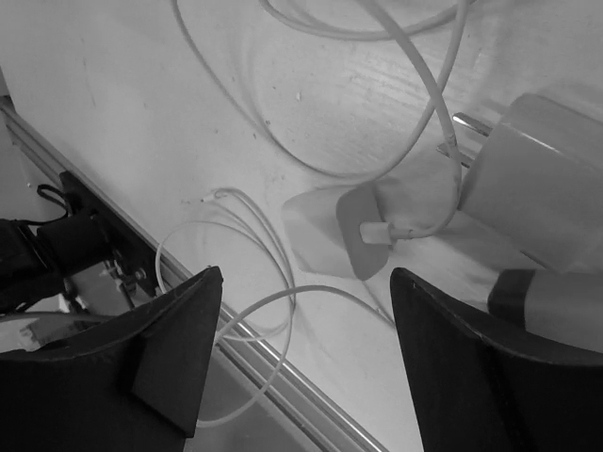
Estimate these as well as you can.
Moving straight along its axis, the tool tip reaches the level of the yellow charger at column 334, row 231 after 2.2 cm.
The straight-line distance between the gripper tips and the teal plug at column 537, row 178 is 8.7 cm.
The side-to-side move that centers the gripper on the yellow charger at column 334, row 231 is 1.3 cm to the right.
